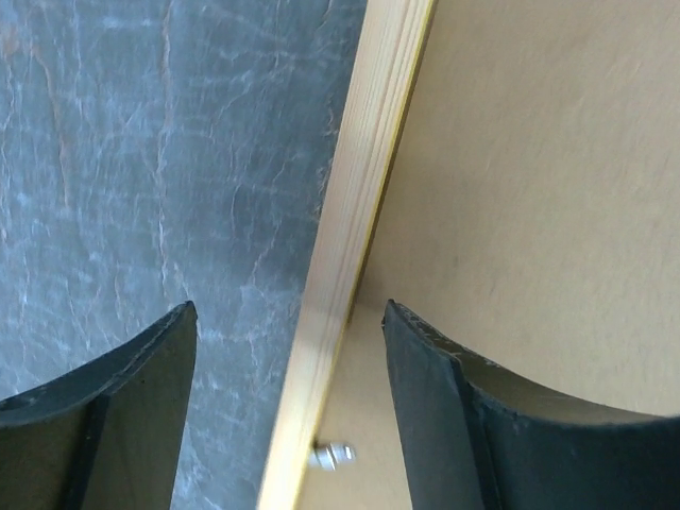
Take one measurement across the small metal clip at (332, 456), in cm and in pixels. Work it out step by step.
Physical size ~ 2.1 cm
Endpoints: (309, 456), (355, 456)
Size in the image = 355 - 309 = 46 px
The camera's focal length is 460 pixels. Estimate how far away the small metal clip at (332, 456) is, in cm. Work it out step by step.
Distance from the camera = focal length * physical size / size in the image = 460 * 2.1 / 46 = 21.0 cm
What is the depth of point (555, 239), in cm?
13.6
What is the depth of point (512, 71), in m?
0.124
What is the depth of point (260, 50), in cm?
15.0
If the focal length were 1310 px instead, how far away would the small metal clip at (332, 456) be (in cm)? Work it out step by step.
Distance from the camera = focal length * physical size / size in the image = 1310 * 2.1 / 46 = 59.8 cm
